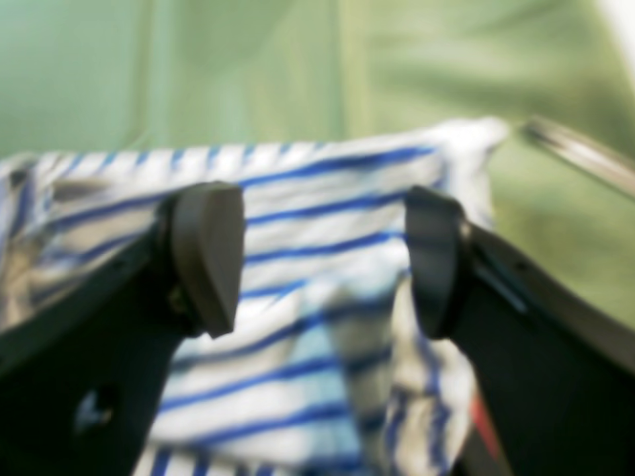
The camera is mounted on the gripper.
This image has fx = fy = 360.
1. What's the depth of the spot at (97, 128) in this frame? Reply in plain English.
Looking through the camera, the spot at (97, 128) is about 23.3 cm away.
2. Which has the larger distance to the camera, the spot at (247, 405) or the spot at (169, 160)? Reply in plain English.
Of the spot at (247, 405) and the spot at (169, 160), the more distant from the viewpoint is the spot at (169, 160).
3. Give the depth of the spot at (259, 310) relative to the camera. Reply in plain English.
In camera coordinates, the spot at (259, 310) has a depth of 17.4 cm.
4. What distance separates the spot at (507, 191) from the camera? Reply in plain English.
Measured from the camera, the spot at (507, 191) is 19.3 cm away.
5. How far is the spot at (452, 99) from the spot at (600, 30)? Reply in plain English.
The spot at (452, 99) and the spot at (600, 30) are 10.4 cm apart.
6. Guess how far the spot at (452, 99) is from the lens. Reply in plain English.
The spot at (452, 99) sits 21.8 cm from the camera.
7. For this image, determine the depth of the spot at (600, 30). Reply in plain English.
The spot at (600, 30) sits 21.8 cm from the camera.
